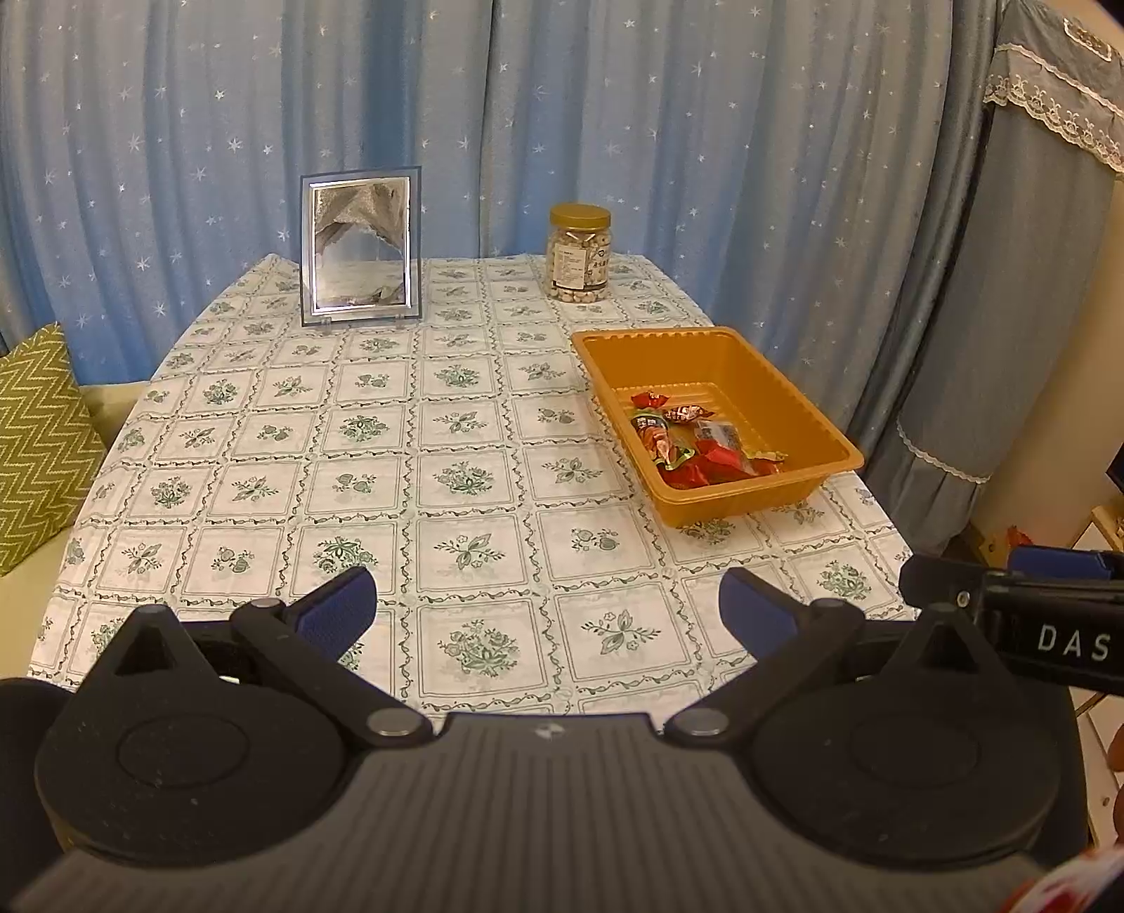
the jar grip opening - 10 centimeters.
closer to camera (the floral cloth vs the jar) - The floral cloth.
